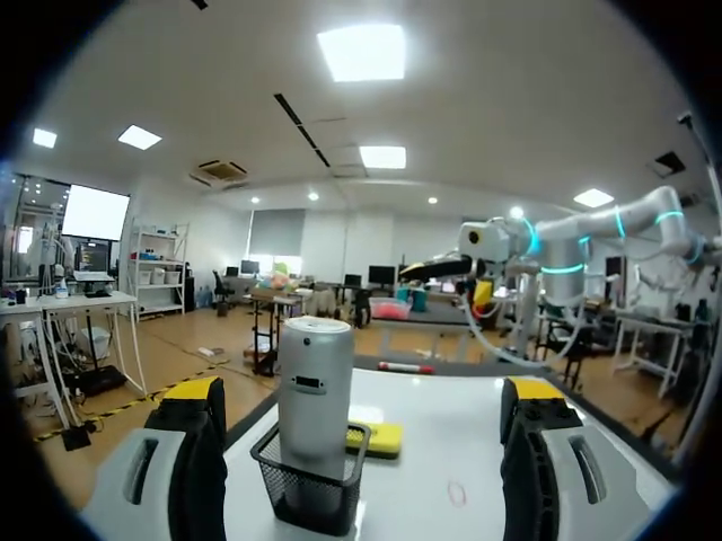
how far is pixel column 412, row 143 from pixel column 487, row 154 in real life About 1.00 m, straight-line.
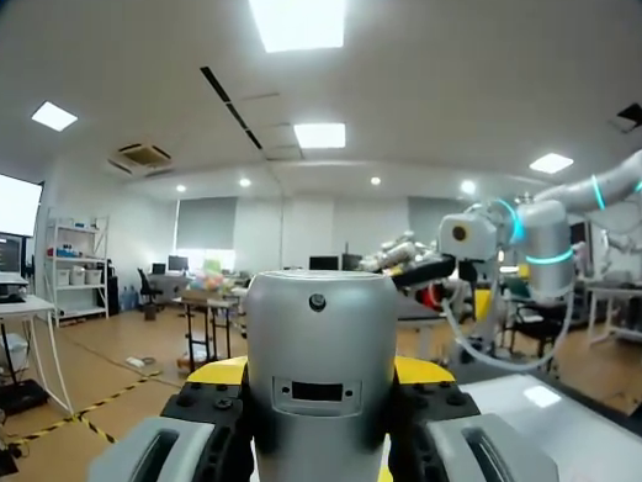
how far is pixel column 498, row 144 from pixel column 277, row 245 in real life About 3.97 m, straight-line.
